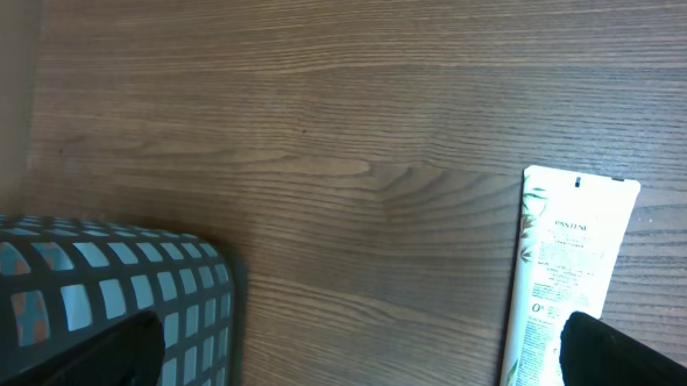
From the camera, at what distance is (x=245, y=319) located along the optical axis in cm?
38.6

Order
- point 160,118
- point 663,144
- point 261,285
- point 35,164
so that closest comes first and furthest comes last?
point 663,144
point 261,285
point 160,118
point 35,164

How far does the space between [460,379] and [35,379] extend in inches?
12.44

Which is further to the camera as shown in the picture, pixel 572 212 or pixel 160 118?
pixel 160 118

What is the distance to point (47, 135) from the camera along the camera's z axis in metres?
0.502

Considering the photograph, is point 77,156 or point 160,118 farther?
point 77,156

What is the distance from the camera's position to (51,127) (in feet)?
1.638

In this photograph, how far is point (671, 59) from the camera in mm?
267

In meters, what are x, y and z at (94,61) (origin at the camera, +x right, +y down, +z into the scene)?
(-0.306, -0.163, 0.476)

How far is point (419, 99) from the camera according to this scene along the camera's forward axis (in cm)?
33.2

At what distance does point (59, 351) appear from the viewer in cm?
19.0

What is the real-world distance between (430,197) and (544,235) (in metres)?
0.094

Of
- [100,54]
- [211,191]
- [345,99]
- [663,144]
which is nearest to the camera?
[663,144]

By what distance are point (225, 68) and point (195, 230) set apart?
0.580ft

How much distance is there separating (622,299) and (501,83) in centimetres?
19.1

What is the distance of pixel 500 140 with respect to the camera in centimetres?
30.7

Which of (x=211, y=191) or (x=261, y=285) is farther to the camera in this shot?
(x=211, y=191)

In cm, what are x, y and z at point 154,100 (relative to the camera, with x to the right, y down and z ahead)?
(-21.5, -10.5, 43.9)

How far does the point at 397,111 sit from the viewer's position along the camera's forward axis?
0.338m

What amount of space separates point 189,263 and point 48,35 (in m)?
0.424

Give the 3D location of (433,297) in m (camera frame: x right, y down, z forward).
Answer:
(0.078, 0.090, 0.320)

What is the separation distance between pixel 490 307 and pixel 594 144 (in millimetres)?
151

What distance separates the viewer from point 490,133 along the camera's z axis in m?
0.310
